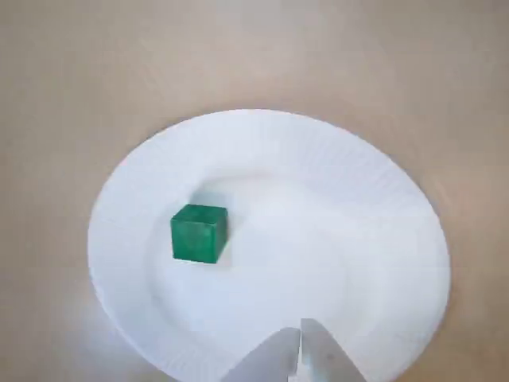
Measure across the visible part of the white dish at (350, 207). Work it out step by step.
Real span ≈ 18.6 cm
Opposite edges: (87, 245), (447, 245)
Span in the image = 447 - 87 = 360 px
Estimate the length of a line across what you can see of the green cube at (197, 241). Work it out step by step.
Real span ≈ 2.8 cm
Opposite edges: (196, 261), (201, 205)
Span in the image = √((201 - 196)² + (261 - 205)²) = 56 px
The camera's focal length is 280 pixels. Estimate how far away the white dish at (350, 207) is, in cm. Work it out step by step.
Depth = focal length × real span / span in the image = 280 × 18.6 / 360 = 14.5 cm
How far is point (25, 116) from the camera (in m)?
0.137
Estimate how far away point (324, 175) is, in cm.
12.6
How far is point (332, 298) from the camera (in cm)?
16.0
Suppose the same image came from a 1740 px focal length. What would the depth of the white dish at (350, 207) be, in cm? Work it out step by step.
Depth = focal length × real span / span in the image = 1740 × 18.6 / 360 = 89.9 cm
